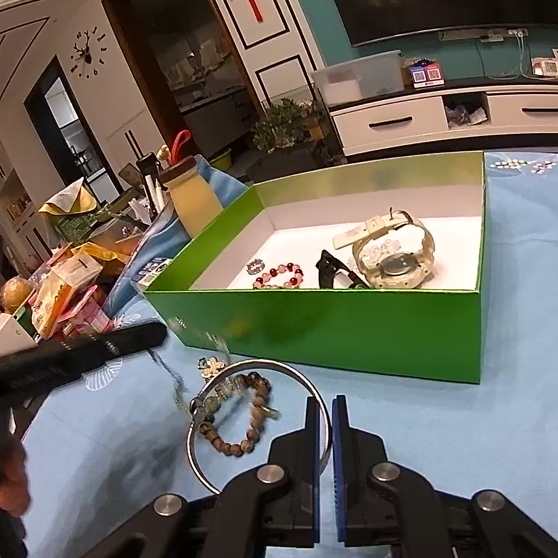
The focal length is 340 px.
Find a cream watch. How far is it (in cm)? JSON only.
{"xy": [401, 269], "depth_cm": 26.6}
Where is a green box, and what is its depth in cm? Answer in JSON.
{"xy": [425, 333], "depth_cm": 17.4}
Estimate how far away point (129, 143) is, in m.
2.254
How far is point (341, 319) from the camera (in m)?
0.192
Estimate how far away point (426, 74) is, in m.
1.366
